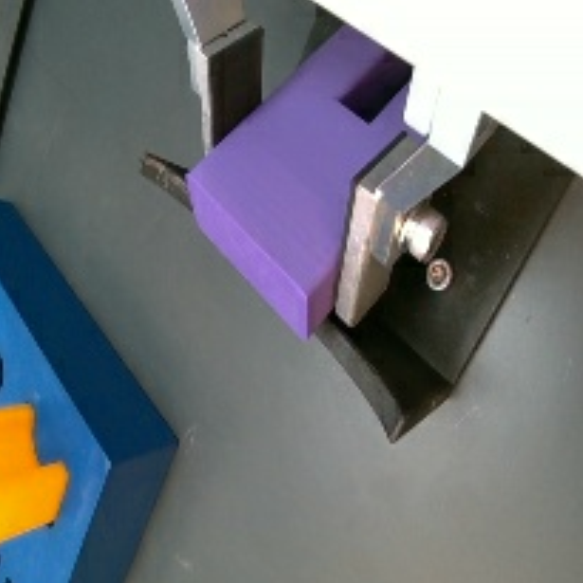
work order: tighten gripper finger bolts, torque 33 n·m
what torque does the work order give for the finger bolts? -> the work order says 33 n·m.
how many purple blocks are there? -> just one
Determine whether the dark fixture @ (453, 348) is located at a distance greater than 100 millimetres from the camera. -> Yes.
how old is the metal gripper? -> can't tell from the photo
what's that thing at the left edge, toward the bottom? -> it's a blue block-like object with a yellow-orange piece on its face.
